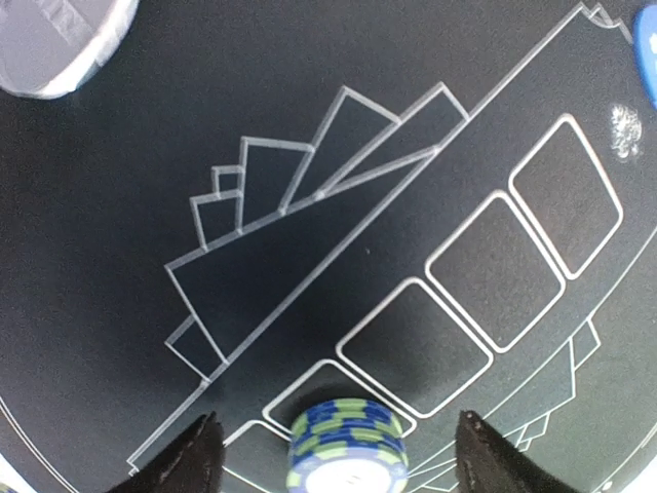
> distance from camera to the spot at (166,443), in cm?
About 11 cm
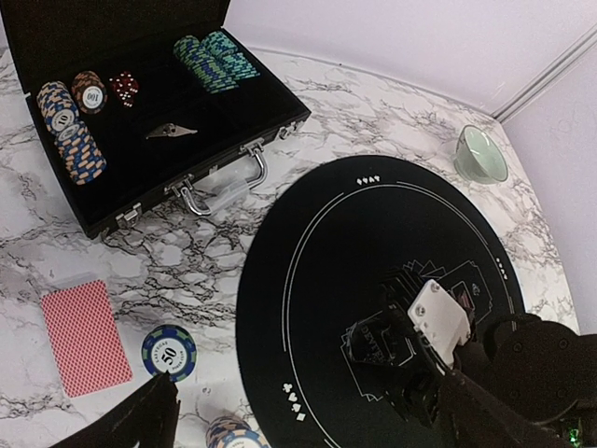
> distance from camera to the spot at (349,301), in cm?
About 33 cm
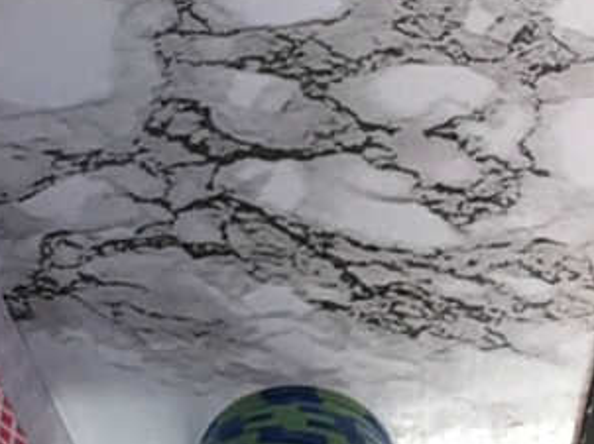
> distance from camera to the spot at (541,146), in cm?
About 11 cm
